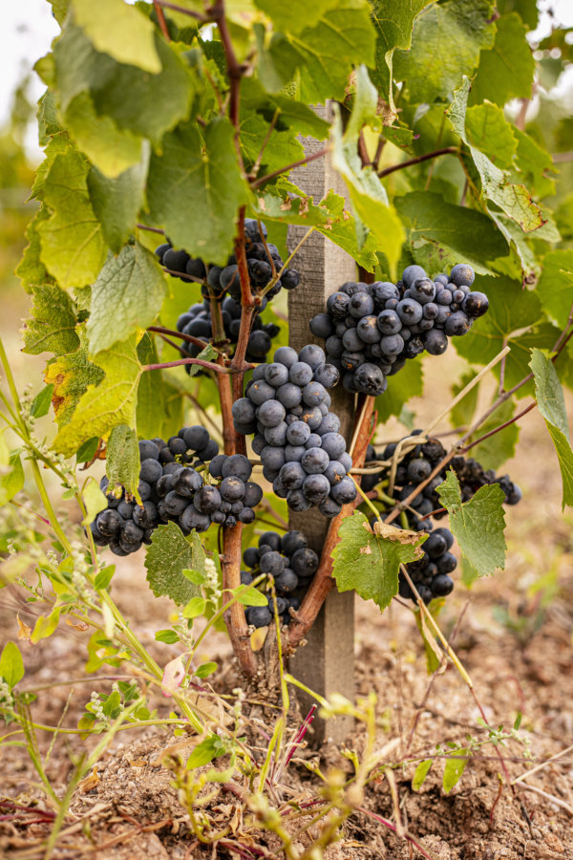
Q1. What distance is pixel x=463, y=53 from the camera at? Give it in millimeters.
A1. about 680 millimeters

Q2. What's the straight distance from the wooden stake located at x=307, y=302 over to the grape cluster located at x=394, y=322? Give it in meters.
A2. about 0.093 meters

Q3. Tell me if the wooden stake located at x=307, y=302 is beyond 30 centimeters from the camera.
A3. yep

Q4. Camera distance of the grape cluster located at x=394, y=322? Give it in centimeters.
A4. about 60.4 centimeters

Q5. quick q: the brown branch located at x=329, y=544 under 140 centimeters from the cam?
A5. yep

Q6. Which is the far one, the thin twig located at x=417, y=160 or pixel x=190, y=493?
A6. the thin twig located at x=417, y=160

